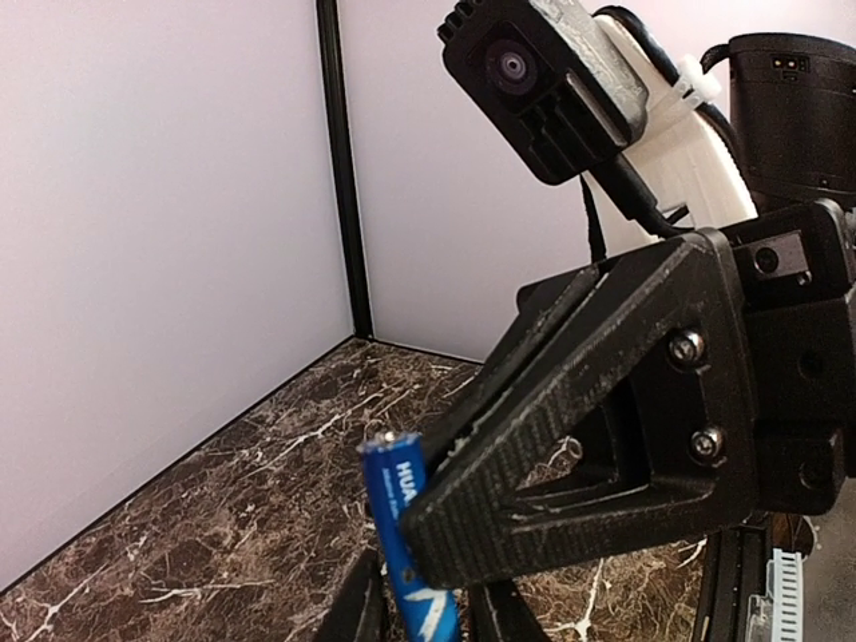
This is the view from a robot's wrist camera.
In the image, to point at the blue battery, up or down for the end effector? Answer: Up.
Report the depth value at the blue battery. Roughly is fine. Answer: Around 7 centimetres.
